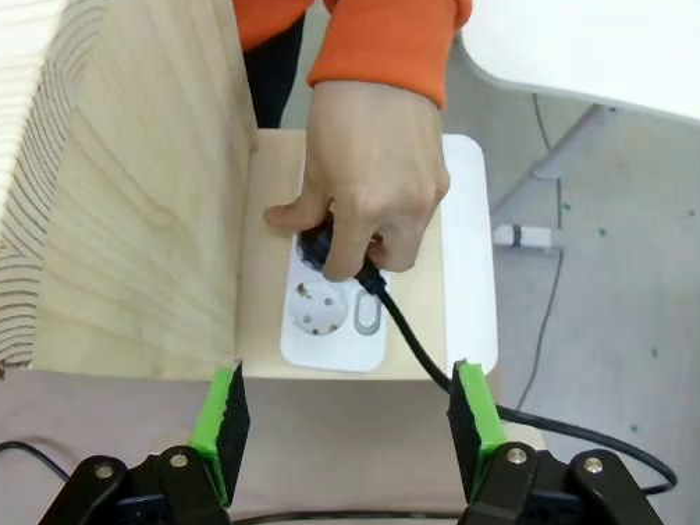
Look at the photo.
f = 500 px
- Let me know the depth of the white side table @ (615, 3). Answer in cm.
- Looks like 56.5 centimeters.
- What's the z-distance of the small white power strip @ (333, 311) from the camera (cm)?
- 32.9 centimeters, roughly.
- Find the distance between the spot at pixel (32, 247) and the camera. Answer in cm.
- About 9.0 centimeters.
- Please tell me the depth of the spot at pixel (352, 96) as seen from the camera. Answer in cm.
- Roughly 26.0 centimeters.
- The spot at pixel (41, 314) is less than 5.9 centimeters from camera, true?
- No.
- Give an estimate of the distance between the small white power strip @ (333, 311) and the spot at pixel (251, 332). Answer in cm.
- Around 7.1 centimeters, point to point.
